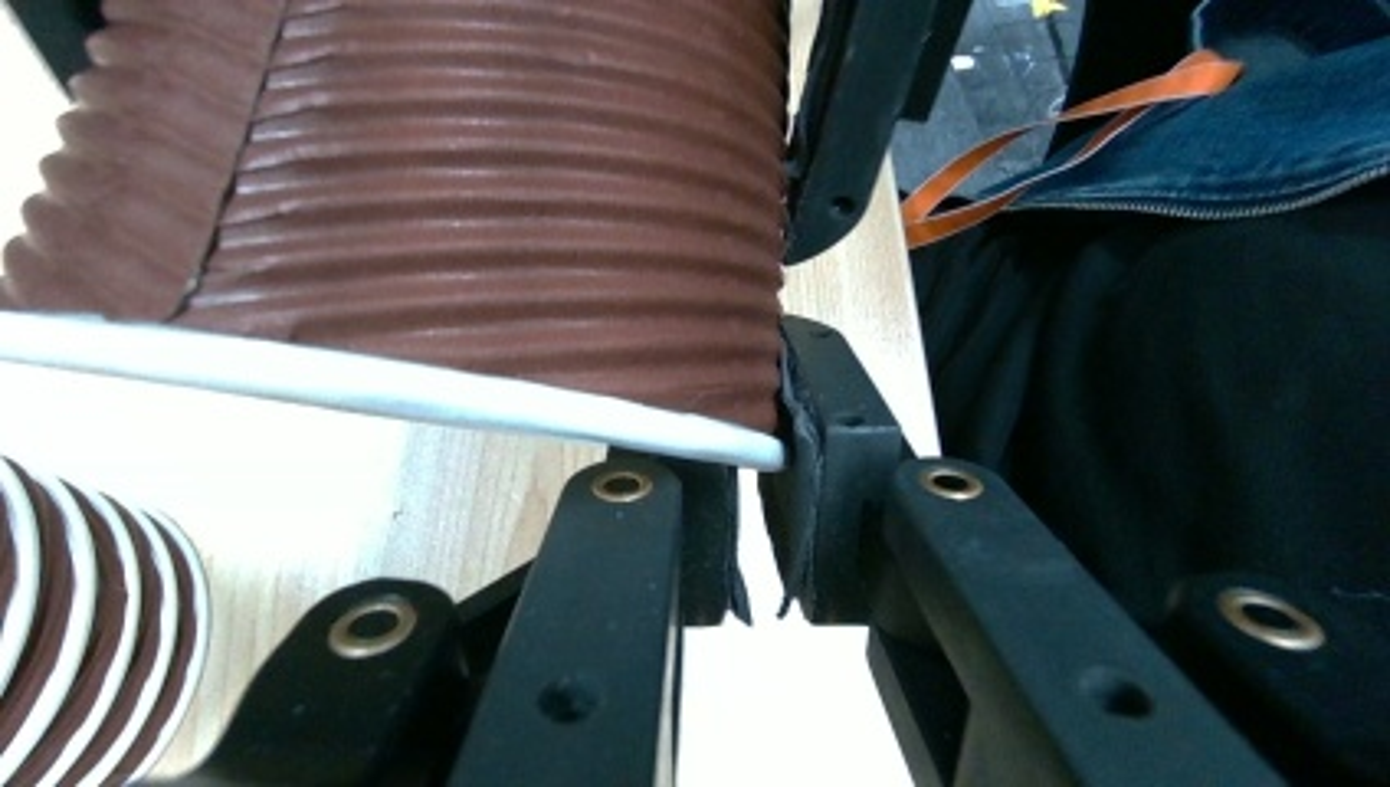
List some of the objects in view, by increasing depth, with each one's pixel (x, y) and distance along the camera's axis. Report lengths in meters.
1. brown white striped coaster: [54, 654]; 0.139 m
2. brown white striped coaster: [106, 664]; 0.151 m

